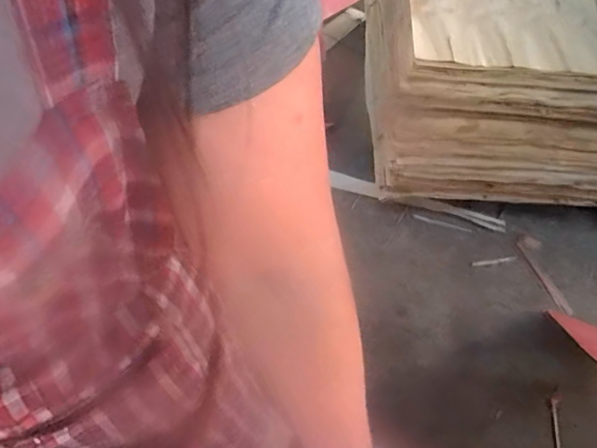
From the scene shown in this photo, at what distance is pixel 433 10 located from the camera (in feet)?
4.107

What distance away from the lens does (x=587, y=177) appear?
1279 millimetres

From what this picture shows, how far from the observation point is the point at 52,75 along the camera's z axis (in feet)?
0.446

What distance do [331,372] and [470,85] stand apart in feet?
3.447

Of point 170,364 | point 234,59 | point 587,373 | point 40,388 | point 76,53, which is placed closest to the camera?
point 76,53

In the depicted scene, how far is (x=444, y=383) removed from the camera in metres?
1.171

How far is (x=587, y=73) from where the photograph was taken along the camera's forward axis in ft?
3.571

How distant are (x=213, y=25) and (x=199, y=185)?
3.21 inches

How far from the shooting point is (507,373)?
118.9 centimetres

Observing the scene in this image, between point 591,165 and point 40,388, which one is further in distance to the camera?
point 591,165

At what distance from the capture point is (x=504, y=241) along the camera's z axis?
143.6 centimetres

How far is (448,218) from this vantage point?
4.871 feet

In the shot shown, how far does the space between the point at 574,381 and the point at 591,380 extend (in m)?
0.042

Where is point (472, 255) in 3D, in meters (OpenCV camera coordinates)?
(0.562, 0.101, 1.433)

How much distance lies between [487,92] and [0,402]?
118.9 cm

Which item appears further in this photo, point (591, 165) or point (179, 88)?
point (591, 165)

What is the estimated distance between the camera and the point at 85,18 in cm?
13.2

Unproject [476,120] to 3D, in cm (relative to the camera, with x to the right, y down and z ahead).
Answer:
(49.2, -28.7, 121.1)

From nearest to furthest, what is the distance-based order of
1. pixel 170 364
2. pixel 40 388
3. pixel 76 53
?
pixel 76 53 → pixel 40 388 → pixel 170 364

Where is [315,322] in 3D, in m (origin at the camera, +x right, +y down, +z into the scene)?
(0.011, 0.058, 0.276)

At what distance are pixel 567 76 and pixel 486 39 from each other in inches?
8.99

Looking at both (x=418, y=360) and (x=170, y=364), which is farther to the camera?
(x=418, y=360)

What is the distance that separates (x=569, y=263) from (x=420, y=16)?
0.907 m
